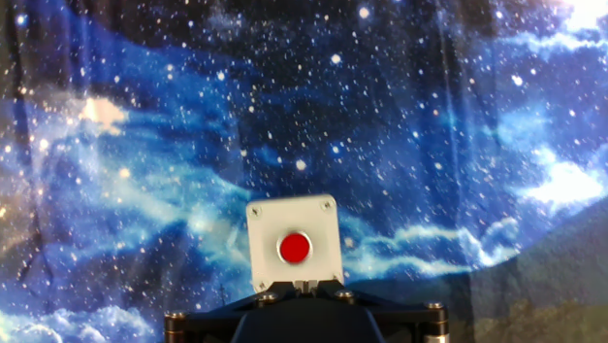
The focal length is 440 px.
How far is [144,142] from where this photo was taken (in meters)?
0.415

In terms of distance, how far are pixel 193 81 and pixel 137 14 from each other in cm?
8.1

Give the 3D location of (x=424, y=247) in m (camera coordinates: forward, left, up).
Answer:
(0.415, -0.114, -0.072)

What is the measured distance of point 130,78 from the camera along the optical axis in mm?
416

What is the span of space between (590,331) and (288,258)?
313mm

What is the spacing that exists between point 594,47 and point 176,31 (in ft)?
1.315

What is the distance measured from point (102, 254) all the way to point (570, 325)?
0.450 metres

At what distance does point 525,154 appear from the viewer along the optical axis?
418 mm

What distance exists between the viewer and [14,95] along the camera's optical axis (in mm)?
414

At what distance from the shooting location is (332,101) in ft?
1.369

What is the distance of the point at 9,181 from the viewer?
41.3 cm

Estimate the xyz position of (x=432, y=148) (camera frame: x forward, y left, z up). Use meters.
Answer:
(0.416, -0.123, 0.022)

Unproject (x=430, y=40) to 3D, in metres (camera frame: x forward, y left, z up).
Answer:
(0.418, -0.120, 0.124)

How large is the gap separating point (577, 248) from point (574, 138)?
10.5cm

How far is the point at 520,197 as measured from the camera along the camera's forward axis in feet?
1.371

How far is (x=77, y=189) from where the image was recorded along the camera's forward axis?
0.414m

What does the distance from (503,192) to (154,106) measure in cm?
34.1

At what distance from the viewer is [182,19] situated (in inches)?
16.39
